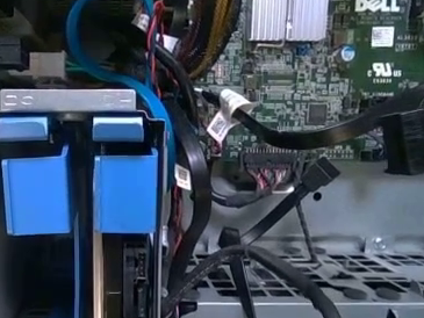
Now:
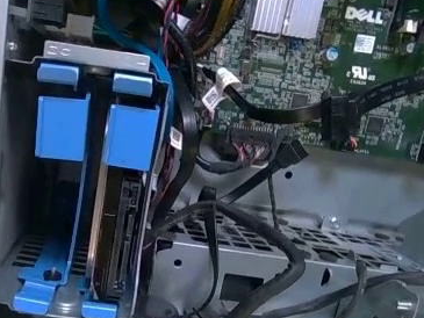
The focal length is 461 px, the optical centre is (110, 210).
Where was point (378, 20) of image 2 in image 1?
[394, 7]
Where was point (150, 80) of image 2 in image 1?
[140, 120]
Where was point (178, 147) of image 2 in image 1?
[186, 188]
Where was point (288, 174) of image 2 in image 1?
[317, 195]
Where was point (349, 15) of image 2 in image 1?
[359, 7]
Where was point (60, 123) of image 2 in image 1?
[34, 189]
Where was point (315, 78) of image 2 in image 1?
[331, 83]
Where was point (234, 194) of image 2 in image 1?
[259, 228]
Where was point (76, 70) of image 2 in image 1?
[43, 121]
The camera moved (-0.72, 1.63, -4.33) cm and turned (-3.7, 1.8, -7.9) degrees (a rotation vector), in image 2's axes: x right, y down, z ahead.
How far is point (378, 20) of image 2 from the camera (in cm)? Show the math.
In image 1: (394, 7)
Lens distortion: too large to triangulate
Depth by eye ≈ 30.9 cm
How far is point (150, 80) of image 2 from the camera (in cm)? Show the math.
In image 1: (140, 120)
Lens distortion: small
Without the rotation = (140, 120) rotated by (3.7, -1.8, 7.9) degrees = (140, 93)
Disparity in y = 93 − 80 = 13 px
Pixels from centre = 93 − 210 = -117 px
Depth = (focal length × move down − pixels from centre × move ahead) / disparity = (461 × 1.63 − (-117) × (-4.33)) / 13 = (751.43 − 506.61) / 13 = 244.82 / 13 = 18.8 cm
